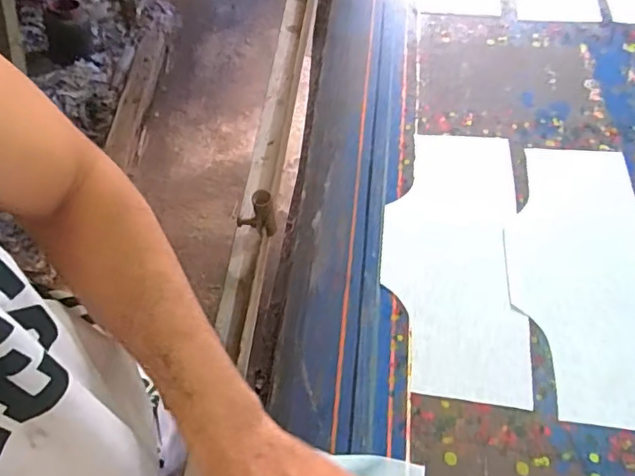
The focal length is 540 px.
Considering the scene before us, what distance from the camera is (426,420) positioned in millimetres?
471

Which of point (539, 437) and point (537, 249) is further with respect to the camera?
point (537, 249)

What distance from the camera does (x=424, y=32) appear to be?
702 millimetres

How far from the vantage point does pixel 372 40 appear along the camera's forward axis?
2.279 ft

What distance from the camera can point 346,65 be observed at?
68.5 centimetres

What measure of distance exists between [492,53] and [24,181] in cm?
58.3

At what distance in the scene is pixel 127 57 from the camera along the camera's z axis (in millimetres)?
1874

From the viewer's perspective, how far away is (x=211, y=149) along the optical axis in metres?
1.77

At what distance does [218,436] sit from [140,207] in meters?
0.17

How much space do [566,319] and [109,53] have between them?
1.89 meters

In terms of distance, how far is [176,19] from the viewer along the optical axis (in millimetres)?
2004

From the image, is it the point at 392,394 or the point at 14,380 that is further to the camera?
the point at 392,394

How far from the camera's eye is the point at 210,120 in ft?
5.94

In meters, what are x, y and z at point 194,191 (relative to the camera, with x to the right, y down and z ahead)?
(-0.387, -0.145, 1.657)

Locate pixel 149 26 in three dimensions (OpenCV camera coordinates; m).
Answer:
(-0.639, -0.807, 1.973)

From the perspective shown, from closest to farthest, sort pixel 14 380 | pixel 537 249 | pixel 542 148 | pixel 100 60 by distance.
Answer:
1. pixel 14 380
2. pixel 537 249
3. pixel 542 148
4. pixel 100 60

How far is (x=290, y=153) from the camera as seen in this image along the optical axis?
1736 millimetres

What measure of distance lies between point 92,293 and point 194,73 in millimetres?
1736

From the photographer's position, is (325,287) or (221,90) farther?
(221,90)

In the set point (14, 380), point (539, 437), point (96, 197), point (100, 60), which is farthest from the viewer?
point (100, 60)

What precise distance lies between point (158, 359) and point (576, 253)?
414 millimetres

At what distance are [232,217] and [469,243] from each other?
3.794 feet

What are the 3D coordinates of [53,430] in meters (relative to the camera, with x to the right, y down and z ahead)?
(-0.136, 0.099, 0.275)
